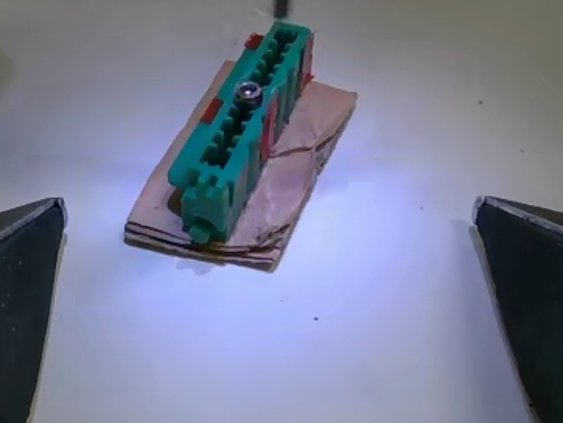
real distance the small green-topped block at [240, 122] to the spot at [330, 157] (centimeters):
2.5
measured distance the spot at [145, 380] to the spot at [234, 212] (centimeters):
3.0
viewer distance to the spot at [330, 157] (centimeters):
12.4
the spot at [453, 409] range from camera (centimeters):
9.3
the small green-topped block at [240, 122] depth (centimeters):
10.7
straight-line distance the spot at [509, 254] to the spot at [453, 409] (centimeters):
2.4
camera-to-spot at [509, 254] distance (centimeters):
9.4
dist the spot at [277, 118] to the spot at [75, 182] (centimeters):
4.1
